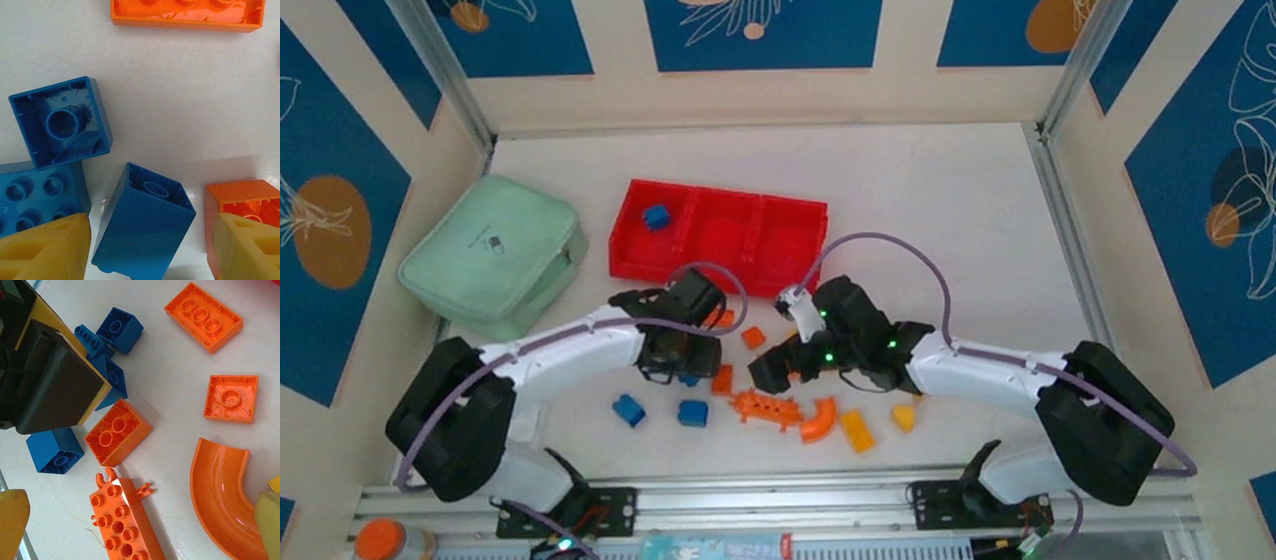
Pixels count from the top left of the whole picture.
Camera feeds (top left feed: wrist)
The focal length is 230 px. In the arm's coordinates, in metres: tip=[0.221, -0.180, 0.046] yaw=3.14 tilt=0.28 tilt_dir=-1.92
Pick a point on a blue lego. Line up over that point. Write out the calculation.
Blue lego: at (142, 224)
Spot straight below the gripper: (150, 224)
Gap right in the image ≈ -0.004 m
Gap up in the image ≈ 0.001 m
Image right, in the arm's axes = (cos(yaw), sin(yaw)) = (cos(3.14), sin(3.14)) = (-1.000, 0.002)
Image up, in the arm's axes = (-sin(yaw), cos(yaw)) = (-0.002, -1.000)
Move = gap right · image right + gap up · image up = -0.004 · (-1.000, 0.002) + 0.001 · (-0.002, -1.000) = (0.004, -0.001) m
Goal = tip + move = (0.221, -0.180) + (0.004, -0.001) = (0.225, -0.181) m
Distance to move = √(0.004² + (-0.001)²) = 0.004 m
Lined up before moving (within 0.02 m)? 0.004 < 0.02, so yes
